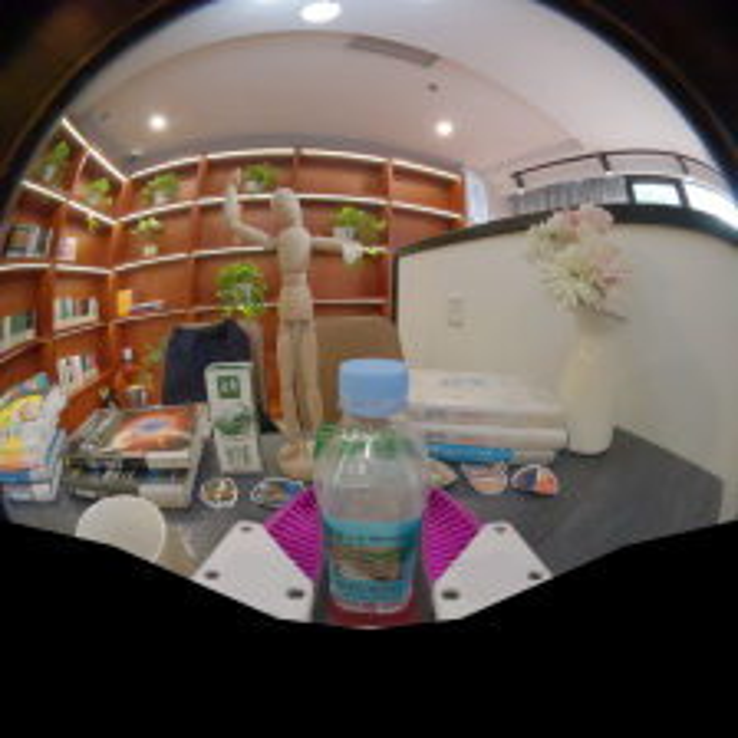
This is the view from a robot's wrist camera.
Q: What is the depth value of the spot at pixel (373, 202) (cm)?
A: Roughly 208.0 centimeters.
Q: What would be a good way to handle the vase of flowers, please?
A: Hold it upright and move it gently.
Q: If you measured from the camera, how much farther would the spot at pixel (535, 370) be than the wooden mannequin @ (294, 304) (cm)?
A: Roughly 30.3 centimeters.
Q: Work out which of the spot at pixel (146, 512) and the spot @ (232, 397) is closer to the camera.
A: The spot at pixel (146, 512).
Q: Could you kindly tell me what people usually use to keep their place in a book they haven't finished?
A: A bookmark
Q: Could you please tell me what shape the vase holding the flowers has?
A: The vase is tall and rounded, narrowing toward its neck.
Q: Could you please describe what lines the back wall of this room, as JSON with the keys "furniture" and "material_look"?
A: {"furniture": "bookshelves", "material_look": "reddish-brown wood"}
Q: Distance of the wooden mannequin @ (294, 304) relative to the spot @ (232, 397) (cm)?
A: Roughly 12.2 centimeters.
